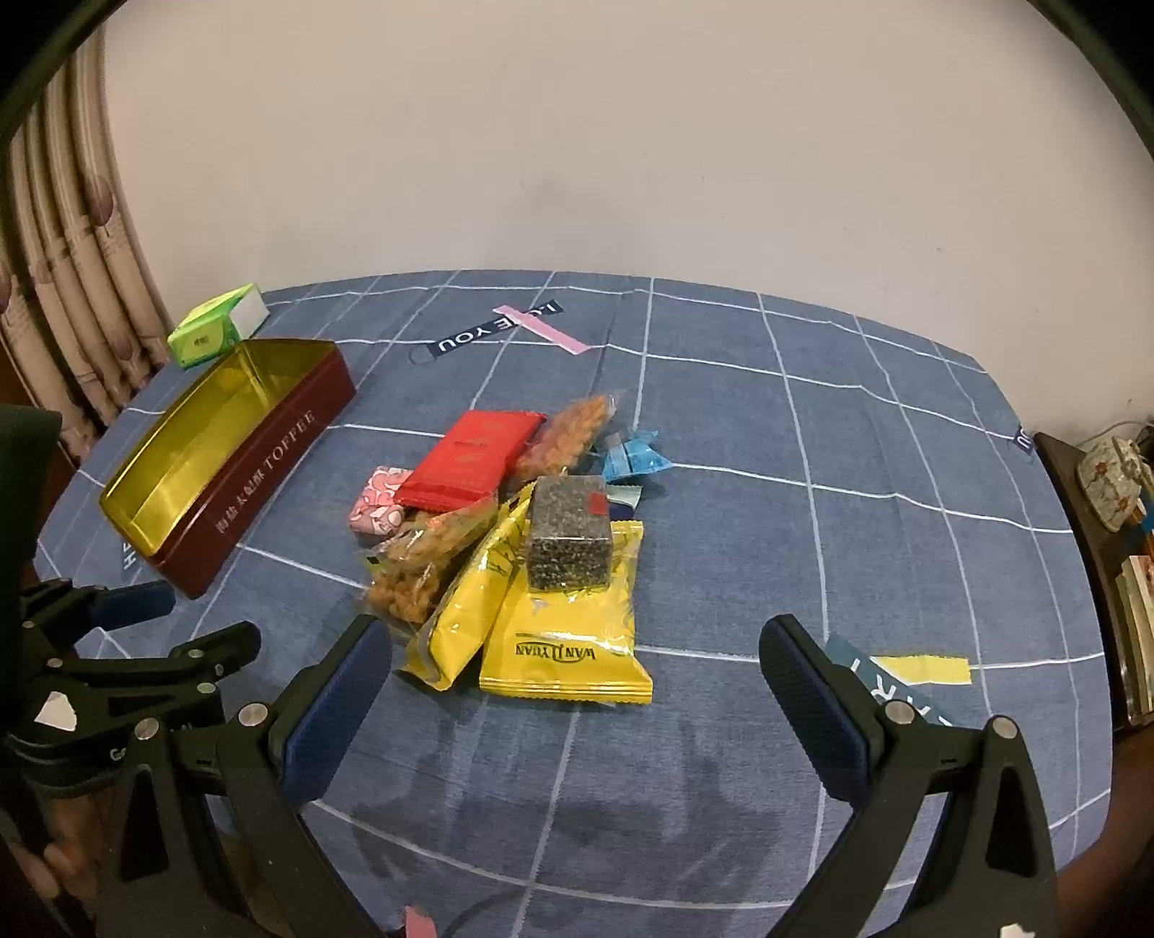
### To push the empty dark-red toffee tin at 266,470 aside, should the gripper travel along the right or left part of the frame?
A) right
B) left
B) left

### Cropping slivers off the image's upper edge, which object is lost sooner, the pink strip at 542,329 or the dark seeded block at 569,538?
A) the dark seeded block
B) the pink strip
B) the pink strip

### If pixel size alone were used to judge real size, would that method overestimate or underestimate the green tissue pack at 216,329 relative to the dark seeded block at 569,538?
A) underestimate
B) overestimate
A) underestimate

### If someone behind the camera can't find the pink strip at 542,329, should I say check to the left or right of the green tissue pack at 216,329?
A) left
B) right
B) right

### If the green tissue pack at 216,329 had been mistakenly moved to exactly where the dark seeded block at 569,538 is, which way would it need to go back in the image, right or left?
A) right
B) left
B) left

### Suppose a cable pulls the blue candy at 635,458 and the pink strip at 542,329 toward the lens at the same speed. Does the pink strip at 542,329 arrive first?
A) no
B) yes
A) no

